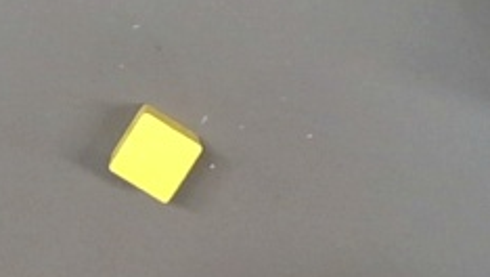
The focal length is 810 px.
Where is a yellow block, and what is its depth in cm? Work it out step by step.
Position in the image: (160, 156)
Edge pixels: (121, 134), (188, 176)
Size in pixels = sqrt((188 - 121)**2 + (176 - 134)**2) = 79 px
True size ~ 5.7 cm
Depth = focal length * true size / size in pixels = 810 * 5.7 / 79 = 58.4 cm
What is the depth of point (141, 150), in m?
0.577
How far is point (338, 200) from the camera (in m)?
0.628
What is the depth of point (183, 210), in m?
0.633
